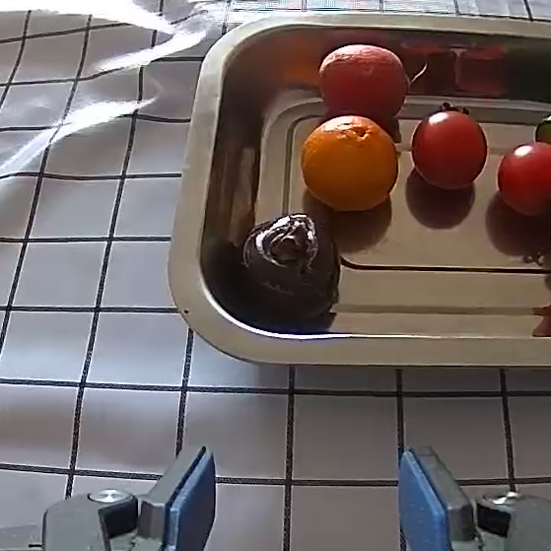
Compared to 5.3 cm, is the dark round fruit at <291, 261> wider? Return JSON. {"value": false}
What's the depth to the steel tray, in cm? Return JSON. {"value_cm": 30.5}
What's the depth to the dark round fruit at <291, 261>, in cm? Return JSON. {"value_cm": 28.2}
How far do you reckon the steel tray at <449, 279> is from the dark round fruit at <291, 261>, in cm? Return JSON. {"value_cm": 7.0}
